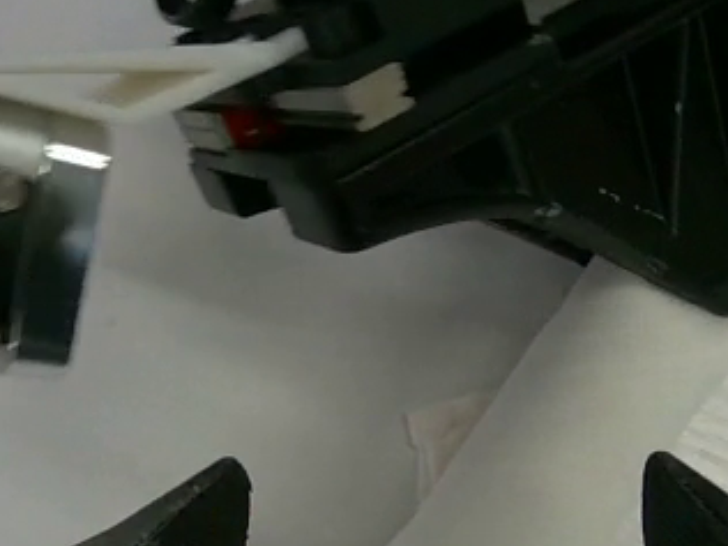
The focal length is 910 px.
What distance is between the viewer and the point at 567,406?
0.223 metres

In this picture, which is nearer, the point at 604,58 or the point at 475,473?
the point at 604,58

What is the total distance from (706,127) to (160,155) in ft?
0.521

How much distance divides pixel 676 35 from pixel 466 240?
95 millimetres

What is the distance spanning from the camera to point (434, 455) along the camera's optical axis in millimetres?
234

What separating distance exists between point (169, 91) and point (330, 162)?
2.5cm

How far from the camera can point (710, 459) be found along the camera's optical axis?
221 mm

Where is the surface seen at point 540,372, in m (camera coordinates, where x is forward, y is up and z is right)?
(0.229, -0.026, 0.046)

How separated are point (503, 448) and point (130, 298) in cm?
11.4

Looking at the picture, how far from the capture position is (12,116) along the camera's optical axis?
5.22 inches

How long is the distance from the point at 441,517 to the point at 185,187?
0.121m

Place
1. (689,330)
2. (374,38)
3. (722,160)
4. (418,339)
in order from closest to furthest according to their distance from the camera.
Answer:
(374,38) → (722,160) → (689,330) → (418,339)

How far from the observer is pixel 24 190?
0.135 m

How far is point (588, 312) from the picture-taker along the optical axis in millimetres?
226

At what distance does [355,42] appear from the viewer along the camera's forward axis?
133mm

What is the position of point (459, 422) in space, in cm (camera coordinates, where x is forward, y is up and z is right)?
(23.5, -4.0, 2.5)

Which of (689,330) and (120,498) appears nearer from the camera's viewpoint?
(689,330)

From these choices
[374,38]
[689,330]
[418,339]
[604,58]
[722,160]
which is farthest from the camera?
[418,339]

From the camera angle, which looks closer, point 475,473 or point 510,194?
point 510,194

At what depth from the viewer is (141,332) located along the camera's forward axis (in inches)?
10.20

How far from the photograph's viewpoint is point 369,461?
0.236 m

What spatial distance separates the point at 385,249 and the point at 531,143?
0.325 feet

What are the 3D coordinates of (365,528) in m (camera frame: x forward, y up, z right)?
(0.231, -0.067, 0.000)
